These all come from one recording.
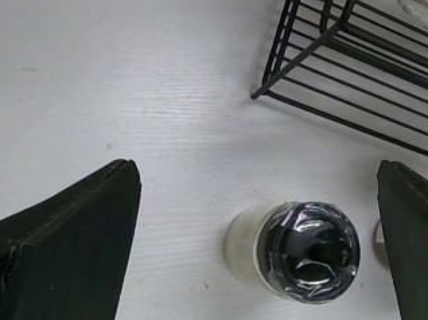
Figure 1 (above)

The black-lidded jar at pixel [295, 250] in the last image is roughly 0.058 metres across.
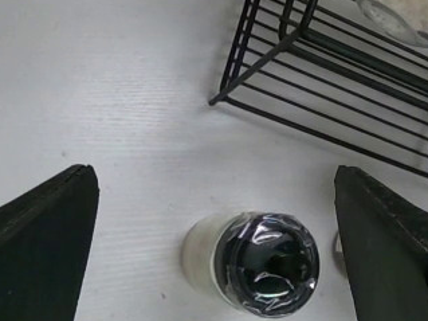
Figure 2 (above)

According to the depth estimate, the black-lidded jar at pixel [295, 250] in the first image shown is 0.314 metres from the camera.
